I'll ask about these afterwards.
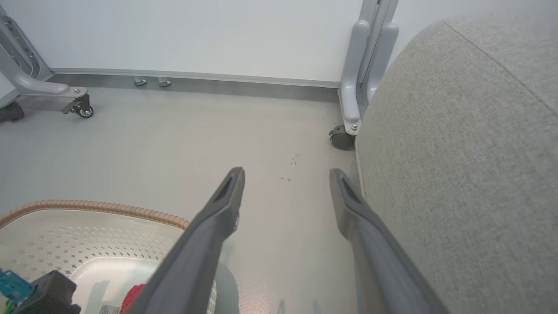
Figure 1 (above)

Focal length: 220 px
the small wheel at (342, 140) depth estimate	51 centimetres
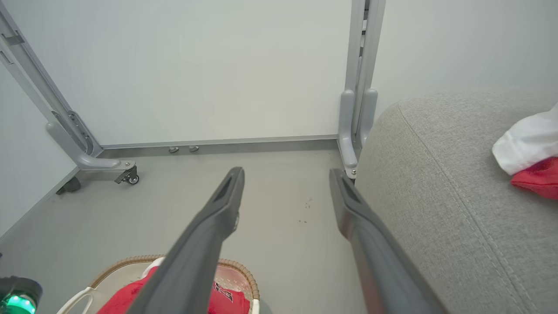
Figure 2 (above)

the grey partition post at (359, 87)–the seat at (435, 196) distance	48 centimetres
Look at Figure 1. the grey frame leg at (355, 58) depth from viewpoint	53 centimetres
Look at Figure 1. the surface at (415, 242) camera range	18 centimetres
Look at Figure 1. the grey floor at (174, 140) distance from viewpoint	55 centimetres
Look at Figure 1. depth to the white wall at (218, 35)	54 centimetres
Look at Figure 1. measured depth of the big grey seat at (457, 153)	15 centimetres
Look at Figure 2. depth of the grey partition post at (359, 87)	63 centimetres
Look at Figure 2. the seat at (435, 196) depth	22 centimetres
